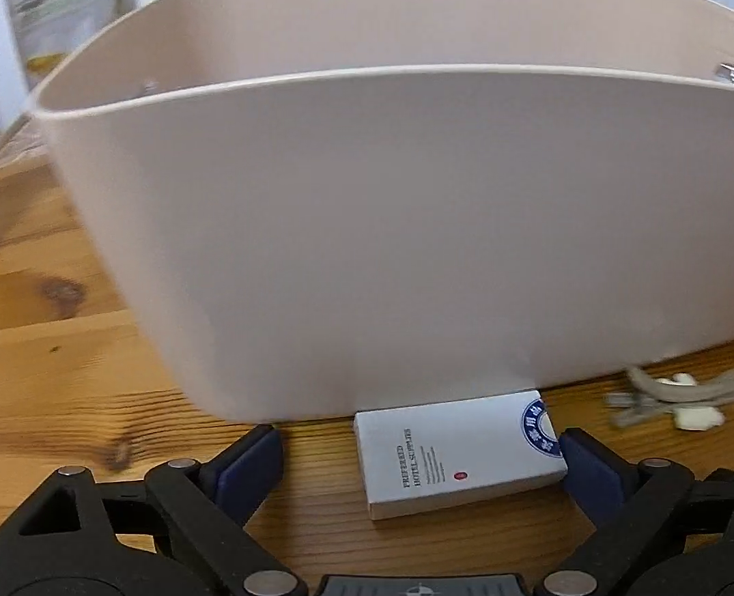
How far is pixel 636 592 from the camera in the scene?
51 millimetres

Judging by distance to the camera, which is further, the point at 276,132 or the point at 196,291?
the point at 196,291

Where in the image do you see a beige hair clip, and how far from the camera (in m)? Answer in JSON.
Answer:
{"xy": [682, 396], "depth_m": 0.152}

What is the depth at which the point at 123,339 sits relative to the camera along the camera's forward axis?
0.674 feet

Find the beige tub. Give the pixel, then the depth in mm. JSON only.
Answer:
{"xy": [457, 243], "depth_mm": 106}

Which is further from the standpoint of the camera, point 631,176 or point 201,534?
point 631,176

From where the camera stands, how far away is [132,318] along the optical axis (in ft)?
0.705

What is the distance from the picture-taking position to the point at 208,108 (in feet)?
0.255

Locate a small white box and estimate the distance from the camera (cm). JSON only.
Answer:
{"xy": [457, 455], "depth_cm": 14.2}

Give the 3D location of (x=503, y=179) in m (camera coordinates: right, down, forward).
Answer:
(0.026, -0.023, 0.094)

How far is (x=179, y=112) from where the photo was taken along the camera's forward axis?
0.078 metres

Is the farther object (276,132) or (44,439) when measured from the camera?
(44,439)

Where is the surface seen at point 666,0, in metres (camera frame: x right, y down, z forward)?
(0.176, -0.185, 0.230)

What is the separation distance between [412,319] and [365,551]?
0.231 feet

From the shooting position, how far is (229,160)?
0.086 metres

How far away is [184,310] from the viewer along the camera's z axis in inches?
4.60

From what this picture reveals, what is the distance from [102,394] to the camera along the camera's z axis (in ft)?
0.605

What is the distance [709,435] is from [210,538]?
0.168 meters

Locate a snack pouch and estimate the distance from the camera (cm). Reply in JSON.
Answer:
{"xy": [74, 18], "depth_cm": 28.9}

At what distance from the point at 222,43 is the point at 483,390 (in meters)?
0.216

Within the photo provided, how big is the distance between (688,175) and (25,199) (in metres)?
0.401
